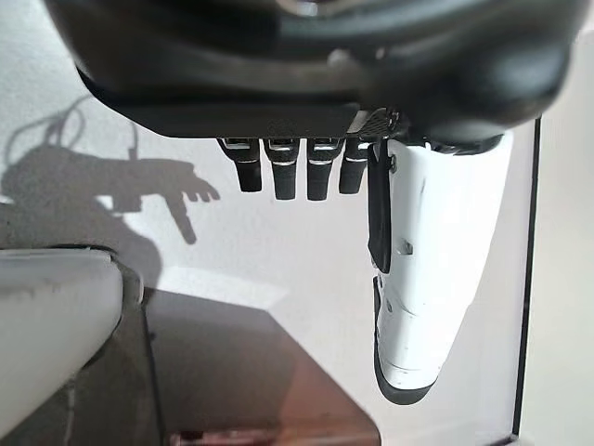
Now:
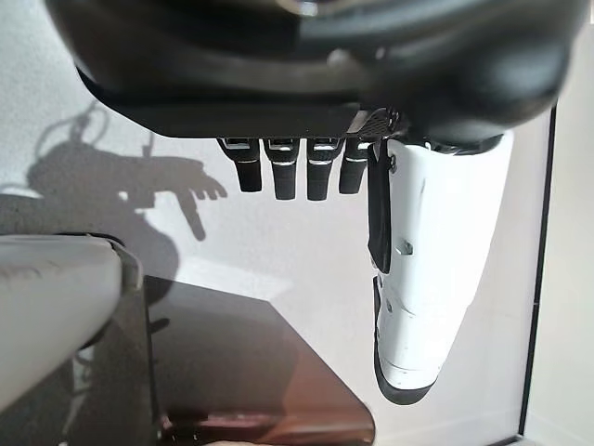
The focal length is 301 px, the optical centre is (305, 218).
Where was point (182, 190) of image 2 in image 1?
[171, 192]
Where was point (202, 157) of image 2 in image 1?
[193, 159]
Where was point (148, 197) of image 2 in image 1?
[133, 201]
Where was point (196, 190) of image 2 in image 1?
[187, 192]
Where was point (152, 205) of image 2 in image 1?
[138, 209]
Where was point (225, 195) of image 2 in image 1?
[217, 197]
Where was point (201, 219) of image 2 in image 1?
[192, 223]
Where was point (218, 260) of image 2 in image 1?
[211, 268]
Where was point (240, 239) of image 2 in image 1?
[234, 245]
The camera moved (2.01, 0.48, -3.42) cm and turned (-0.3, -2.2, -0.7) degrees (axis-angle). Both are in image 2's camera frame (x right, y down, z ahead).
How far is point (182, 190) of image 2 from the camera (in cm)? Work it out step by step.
Match in image 1: (171, 192)
Lens distortion: small
Corrected for the turn = (171, 192) rotated by (0.3, 2.2, 0.7) degrees = (185, 189)
Parallax in x = 185 - 182 = 3 px, too small to triangulate
Depth ≈ 63.2 cm
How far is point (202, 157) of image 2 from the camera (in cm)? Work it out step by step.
Match in image 1: (193, 159)
Lens distortion: small
Corrected for the turn = (193, 159) rotated by (0.3, 2.2, 0.7) degrees = (207, 157)
Parallax in x = 207 - 202 = 5 px, too small to triangulate
Depth ≈ 64.4 cm
